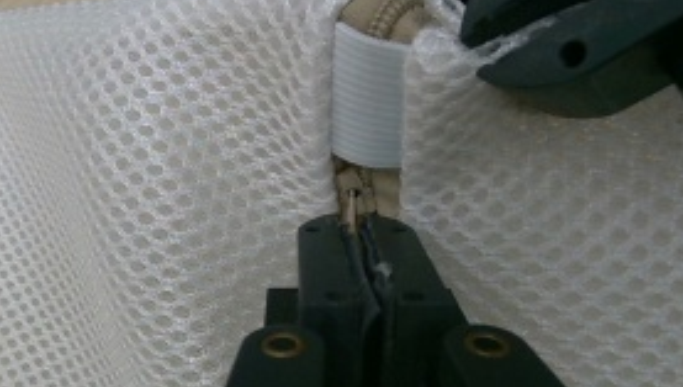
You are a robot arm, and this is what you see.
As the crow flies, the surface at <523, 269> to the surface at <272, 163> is 0.057 m.
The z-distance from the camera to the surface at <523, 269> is 0.106 m.
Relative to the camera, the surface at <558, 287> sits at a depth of 0.112 m.
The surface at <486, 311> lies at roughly 0.107 m from the camera.
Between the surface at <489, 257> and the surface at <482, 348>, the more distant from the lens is the surface at <489, 257>.
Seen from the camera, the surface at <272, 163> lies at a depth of 0.118 m.
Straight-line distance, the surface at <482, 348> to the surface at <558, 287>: 0.054 m.
